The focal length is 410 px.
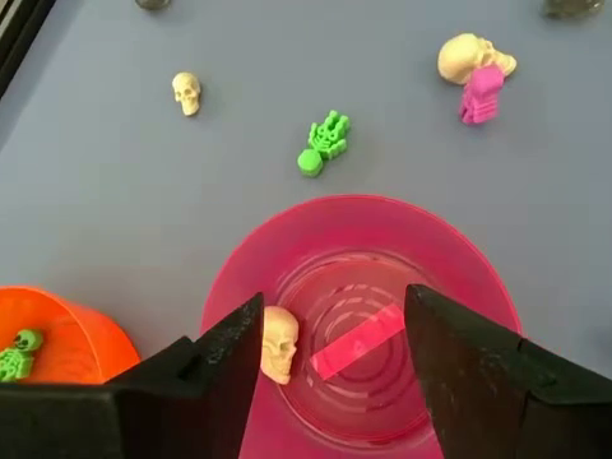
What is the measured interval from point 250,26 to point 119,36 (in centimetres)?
9.4

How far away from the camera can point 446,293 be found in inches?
7.20

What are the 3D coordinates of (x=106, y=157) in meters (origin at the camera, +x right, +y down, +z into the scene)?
(-0.123, -0.044, 0.248)

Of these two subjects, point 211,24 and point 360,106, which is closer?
point 360,106

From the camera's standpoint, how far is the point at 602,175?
186 mm

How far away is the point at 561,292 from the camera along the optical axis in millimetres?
179

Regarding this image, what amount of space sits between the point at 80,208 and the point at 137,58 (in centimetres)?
10.3

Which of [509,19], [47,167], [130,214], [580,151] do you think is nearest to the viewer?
[580,151]

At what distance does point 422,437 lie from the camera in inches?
6.87

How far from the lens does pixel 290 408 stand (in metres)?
0.190

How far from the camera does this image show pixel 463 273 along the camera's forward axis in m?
0.162

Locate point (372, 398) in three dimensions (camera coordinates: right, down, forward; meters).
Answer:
(0.030, 0.076, 0.185)

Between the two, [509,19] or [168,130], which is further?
[168,130]

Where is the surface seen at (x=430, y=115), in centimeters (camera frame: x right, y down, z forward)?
(6.2, -5.7, 20.9)

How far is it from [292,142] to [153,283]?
0.356 ft

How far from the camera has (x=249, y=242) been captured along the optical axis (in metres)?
0.169

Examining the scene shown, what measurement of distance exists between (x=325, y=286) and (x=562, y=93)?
0.468ft

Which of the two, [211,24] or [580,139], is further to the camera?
[211,24]

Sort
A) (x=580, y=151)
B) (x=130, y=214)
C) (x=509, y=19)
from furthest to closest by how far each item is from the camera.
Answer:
1. (x=130, y=214)
2. (x=509, y=19)
3. (x=580, y=151)

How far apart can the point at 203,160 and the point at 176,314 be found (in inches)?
3.42

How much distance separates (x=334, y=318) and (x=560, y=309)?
9.6 centimetres

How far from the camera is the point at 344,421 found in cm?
18.5

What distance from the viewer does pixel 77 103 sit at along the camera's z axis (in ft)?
0.863
